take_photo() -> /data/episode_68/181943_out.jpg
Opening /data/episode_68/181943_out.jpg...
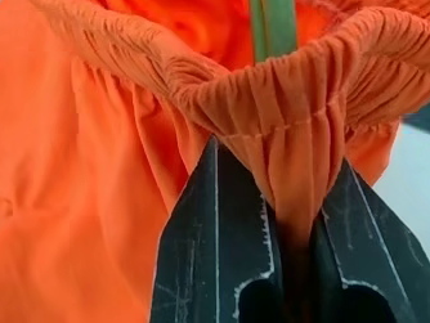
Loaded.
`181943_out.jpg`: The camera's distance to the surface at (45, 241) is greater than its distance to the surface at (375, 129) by 0.15m.
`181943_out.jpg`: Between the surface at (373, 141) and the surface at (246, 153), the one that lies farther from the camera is the surface at (373, 141).
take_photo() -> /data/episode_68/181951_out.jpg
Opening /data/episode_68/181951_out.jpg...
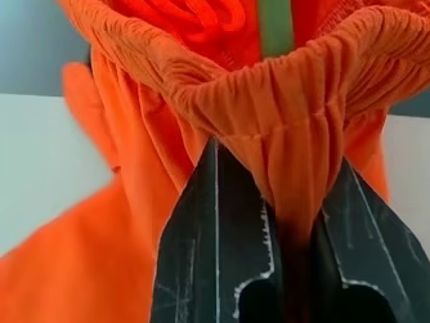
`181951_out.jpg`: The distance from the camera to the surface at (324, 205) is 0.06m.
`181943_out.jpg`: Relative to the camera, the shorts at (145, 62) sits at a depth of 0.08m.
